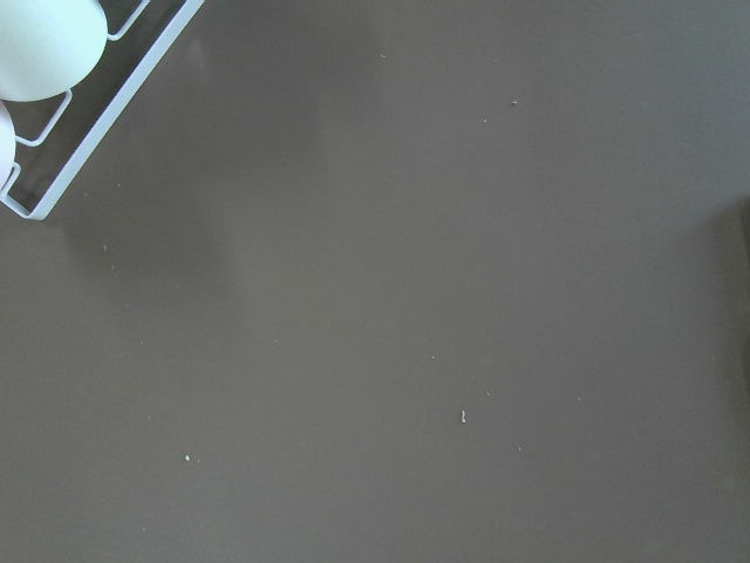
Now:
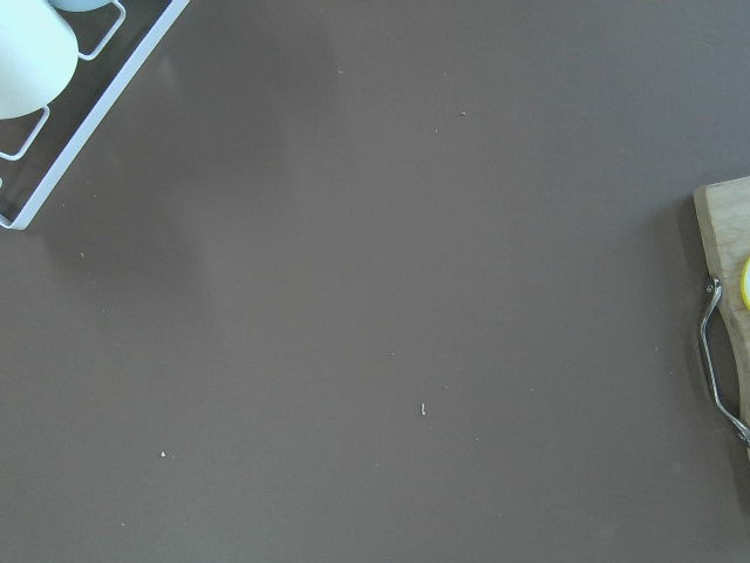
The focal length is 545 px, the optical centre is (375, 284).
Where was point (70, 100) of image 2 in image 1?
[95, 83]
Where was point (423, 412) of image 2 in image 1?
[463, 420]
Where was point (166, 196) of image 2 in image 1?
[195, 187]
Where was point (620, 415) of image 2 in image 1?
[673, 427]
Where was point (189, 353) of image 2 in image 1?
[216, 353]
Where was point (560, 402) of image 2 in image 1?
[609, 413]
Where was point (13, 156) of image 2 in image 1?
[32, 142]
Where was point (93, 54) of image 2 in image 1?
[119, 33]
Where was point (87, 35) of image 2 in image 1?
[114, 14]
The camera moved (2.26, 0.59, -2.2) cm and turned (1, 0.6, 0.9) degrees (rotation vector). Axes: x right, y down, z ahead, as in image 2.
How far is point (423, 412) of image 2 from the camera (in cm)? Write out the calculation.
Match in image 1: (463, 420)
Lens distortion: small
With the camera's turn undone = (463, 420) rotated by (-1, -0.6, -0.9) degrees = (460, 429)
Parallax in x = 460 − 423 = 37 px
Pixels from centre = 460 − 375 = 85 px
Depth = (focal length × move right − pixels from centre × move ahead) / parallax = (545 × 2.26 − 85 × (-2.2)) / 37 = (1231.7 − (-187)) / 37 = 1418.7 / 37 = 38.3 cm
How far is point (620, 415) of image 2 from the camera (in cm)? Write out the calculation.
Match in image 1: (673, 427)
Lens distortion: small
With the camera's turn undone = (673, 427) rotated by (-1, -0.6, -0.9) degrees = (669, 432)
Parallax in x = 669 − 620 = 49 px
Pixels from centre = 669 − 375 = 294 px
Depth = (focal length × move right − pixels from centre × move ahead) / parallax = (545 × 2.26 − 294 × (-2.2)) / 49 = (1231.7 − (-646.8)) / 49 = 1878.5 / 49 = 38.3 cm
